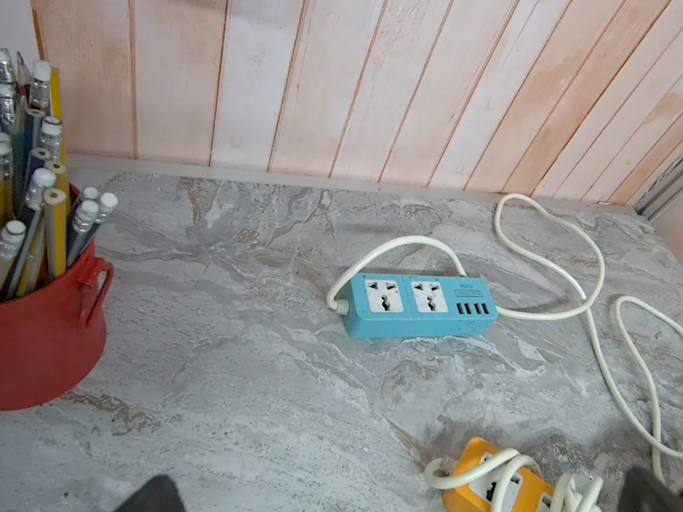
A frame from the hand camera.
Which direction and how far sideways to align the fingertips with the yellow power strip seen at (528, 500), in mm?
right by 94
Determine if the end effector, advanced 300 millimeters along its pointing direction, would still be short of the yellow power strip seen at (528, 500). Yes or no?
No
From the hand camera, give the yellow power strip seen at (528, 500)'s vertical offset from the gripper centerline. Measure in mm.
down by 219
